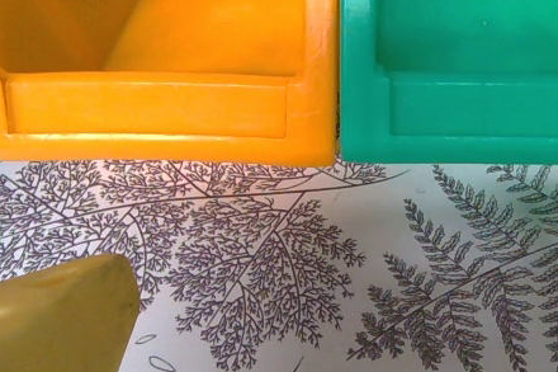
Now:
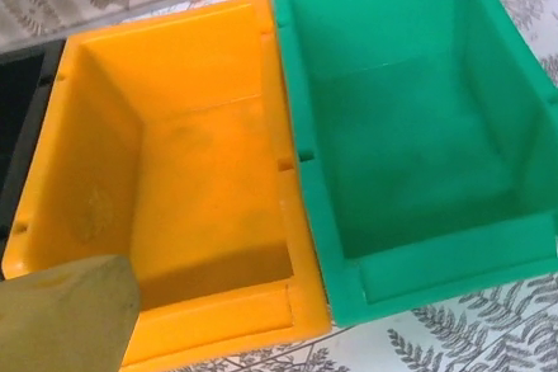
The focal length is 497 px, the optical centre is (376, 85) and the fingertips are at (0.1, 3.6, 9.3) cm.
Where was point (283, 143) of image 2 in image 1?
out of view
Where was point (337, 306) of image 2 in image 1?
[350, 131]
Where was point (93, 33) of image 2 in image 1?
out of view
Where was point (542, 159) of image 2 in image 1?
out of view
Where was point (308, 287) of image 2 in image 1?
[317, 95]
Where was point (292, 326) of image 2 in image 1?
[282, 138]
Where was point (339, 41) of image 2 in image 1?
out of view
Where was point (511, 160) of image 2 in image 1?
out of view
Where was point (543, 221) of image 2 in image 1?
out of view
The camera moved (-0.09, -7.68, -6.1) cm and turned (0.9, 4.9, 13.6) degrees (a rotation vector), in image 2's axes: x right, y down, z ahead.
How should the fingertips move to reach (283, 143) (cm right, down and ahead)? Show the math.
Match in image 1: out of view, so can't triangulate
Depth by eye ≈ 22.1 cm
Right of the camera = (x − centre x) × depth ÷ focal length = (283 − 376) × 22.1 ÷ 497 = -4.1 cm
Down from the camera = (y − centre y) × depth ÷ focal length = (143 − 85) × 22.1 ÷ 497 = 2.6 cm
Offset = (right, down, depth) − fingertips = (-4.1, 2.6, 22.1) − (0.1, 3.6, 9.3) = (-4.2, -1.0, 12.8) cm
Would the fingertips close on that exact spot? no
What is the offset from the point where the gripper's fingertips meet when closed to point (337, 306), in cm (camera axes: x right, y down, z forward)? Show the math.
Match in image 1: (350, 131)
Lens distortion: small
Without the rotation = (350, 131) rotated by (-0.9, -4.9, -13.6) degrees = (320, 149)
Parallax in y = 149 − 306 = -157 px
Pixels from centre = 149 − 85 = 64 px
Depth = (focal length × move down − pixels from centre × move ahead) ÷ parallax = (497 × (-7.68) − 64 × (-6.1)) ÷ (-157) = (-3816.96 − (-390.4)) ÷ (-157) = -3426.56 ÷ (-157) = 21.8 cm
Right of the camera = (x − centre x) × depth ÷ focal length = (337 − 376) × 21.8 ÷ 497 = -1.7 cm
Down from the camera = (y − centre y) × depth ÷ focal length = (306 − 85) × 21.8 ÷ 497 = 9.7 cm
Offset = (right, down, depth) − fingertips = (-1.7, 9.7, 21.8) − (0.1, 3.6, 9.3) = (-1.8, 6.1, 12.5) cm
Would the fingertips close on that exact spot? no
